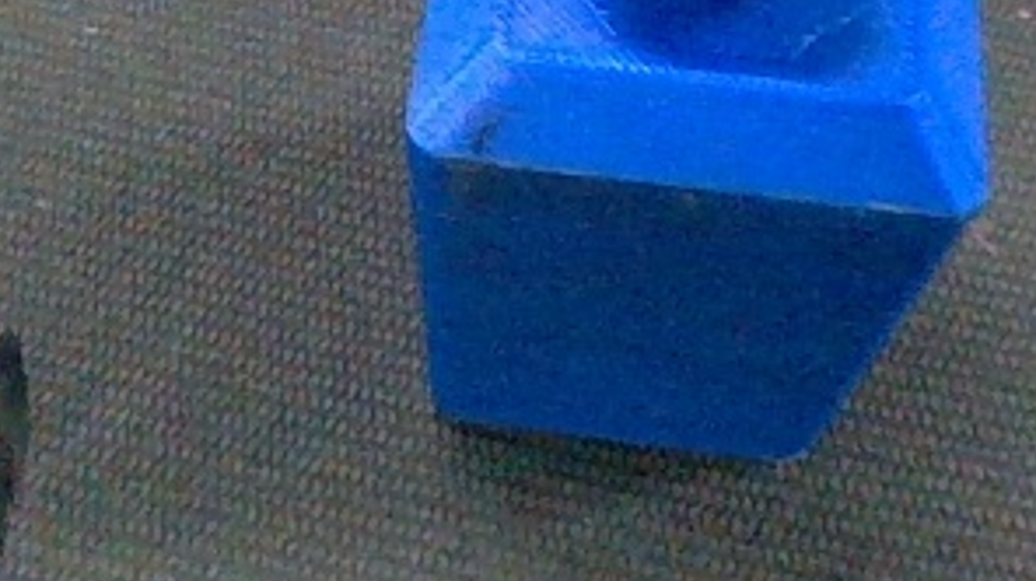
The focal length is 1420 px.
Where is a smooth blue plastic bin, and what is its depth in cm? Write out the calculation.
Position in the image: (701, 152)
Edges: (419, 51), (981, 94)
Size in the image = √((981 - 419)² + (94 - 51)²) = 564 px
Actual size ≈ 4.4 cm
Depth = focal length · actual size / size in the image = 1420 · 4.4 / 564 = 11.1 cm
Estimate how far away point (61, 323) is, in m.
0.179
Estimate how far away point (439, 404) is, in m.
0.165
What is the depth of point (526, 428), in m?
0.166
